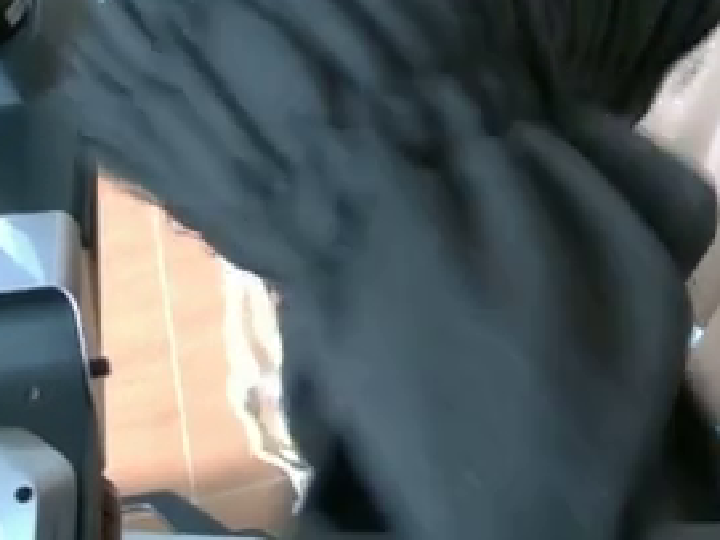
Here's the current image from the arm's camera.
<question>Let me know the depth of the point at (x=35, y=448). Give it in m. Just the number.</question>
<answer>0.405</answer>
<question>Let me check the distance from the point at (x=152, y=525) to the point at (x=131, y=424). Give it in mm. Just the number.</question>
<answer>332</answer>
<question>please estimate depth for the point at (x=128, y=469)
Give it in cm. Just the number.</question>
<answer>127.3</answer>
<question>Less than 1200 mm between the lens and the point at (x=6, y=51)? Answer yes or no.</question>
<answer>Yes</answer>
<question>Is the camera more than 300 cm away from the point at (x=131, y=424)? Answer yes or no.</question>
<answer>No</answer>
